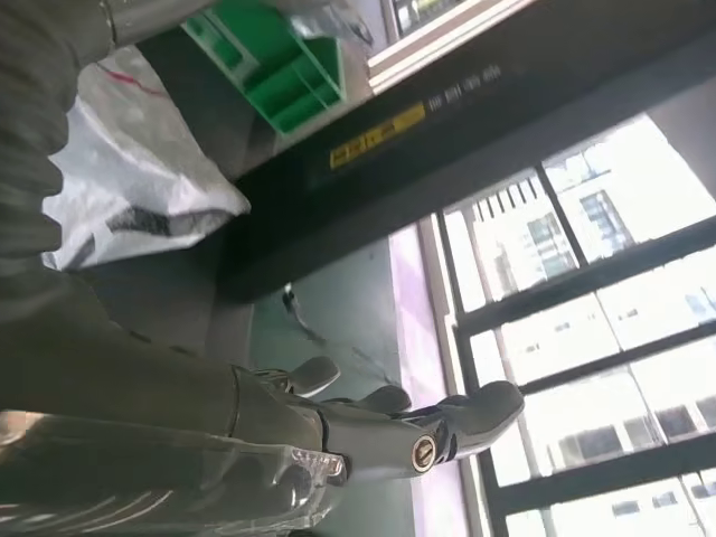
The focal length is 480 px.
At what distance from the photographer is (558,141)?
314 mm

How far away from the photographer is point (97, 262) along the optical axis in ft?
1.01

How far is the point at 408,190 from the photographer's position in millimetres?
351

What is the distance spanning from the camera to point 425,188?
0.35 m

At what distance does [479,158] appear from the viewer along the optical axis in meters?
0.33
